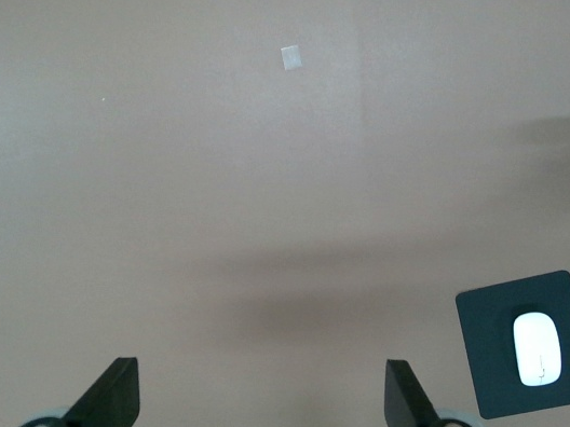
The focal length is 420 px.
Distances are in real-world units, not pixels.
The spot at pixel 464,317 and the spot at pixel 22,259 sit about 68 centimeters from each other.
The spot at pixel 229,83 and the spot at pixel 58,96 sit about 26 centimeters from each other.
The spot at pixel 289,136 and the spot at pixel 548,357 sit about 48 centimeters from each other.
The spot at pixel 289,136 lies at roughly 59 centimeters from the camera.
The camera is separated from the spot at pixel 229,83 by 59 centimeters.
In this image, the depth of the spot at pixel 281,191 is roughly 61 centimeters.
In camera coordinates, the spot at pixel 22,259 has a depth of 66 centimeters.
